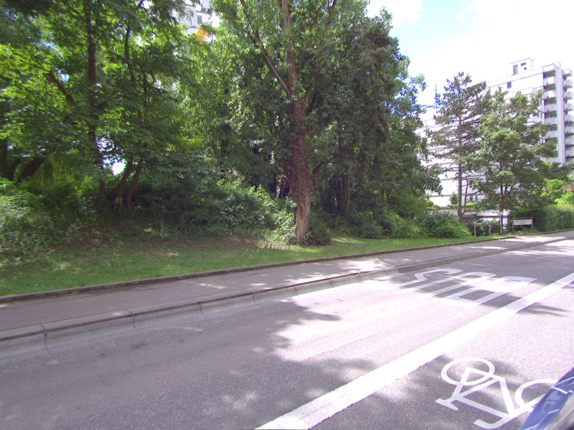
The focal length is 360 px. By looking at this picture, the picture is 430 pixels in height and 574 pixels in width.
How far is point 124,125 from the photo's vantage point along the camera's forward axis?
10476 mm

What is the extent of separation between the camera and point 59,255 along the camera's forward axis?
9494 mm

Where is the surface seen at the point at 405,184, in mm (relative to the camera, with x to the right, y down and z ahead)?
(7809, -1923, 23780)

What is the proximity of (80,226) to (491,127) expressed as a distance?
993 inches

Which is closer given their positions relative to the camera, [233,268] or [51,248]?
[233,268]

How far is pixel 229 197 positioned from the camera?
49.3 feet

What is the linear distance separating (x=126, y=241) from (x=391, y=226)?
15.4 metres

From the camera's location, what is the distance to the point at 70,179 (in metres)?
13.2

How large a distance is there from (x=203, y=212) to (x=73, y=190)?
4.93m

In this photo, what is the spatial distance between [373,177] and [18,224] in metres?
17.5

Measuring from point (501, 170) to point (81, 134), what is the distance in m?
23.8

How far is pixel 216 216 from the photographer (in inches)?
561

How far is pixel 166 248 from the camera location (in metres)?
11.2

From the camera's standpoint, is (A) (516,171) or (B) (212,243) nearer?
(B) (212,243)

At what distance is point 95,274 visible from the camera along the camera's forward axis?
23.8 ft

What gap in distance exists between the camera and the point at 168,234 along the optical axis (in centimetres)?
1242

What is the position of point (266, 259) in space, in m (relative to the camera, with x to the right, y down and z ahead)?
(-0.53, 1.11, 9.27)

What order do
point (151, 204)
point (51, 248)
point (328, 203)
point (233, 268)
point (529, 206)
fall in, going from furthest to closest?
1. point (529, 206)
2. point (328, 203)
3. point (151, 204)
4. point (51, 248)
5. point (233, 268)

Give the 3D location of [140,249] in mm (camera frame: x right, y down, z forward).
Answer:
(-4458, 1024, 10707)

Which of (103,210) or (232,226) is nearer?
(103,210)

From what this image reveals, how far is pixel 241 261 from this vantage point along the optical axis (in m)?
8.99

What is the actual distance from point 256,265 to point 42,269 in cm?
507

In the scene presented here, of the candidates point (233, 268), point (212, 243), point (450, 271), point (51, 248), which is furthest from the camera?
point (212, 243)
